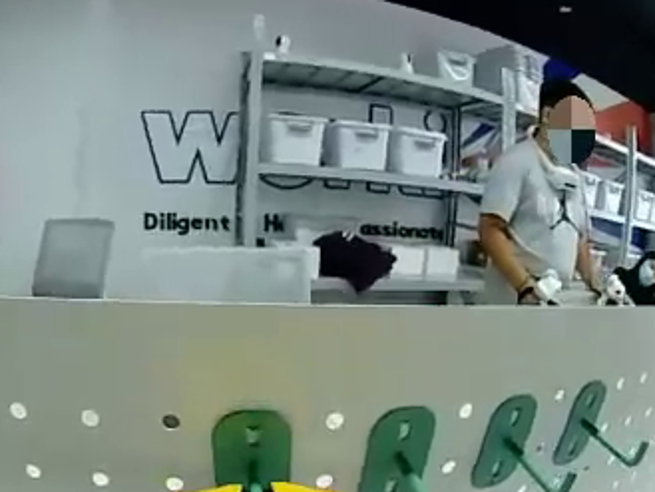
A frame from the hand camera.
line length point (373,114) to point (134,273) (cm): 188
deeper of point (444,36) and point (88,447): point (444,36)
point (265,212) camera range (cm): 259
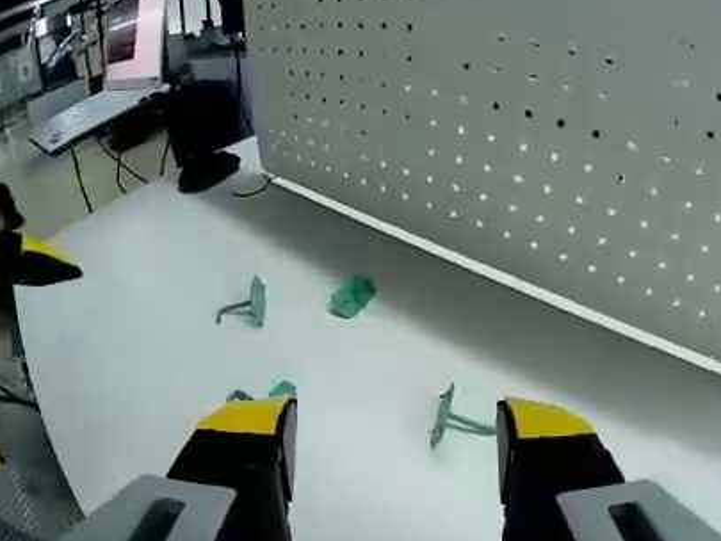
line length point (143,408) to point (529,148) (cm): 34
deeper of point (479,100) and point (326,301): point (326,301)
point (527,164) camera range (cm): 25
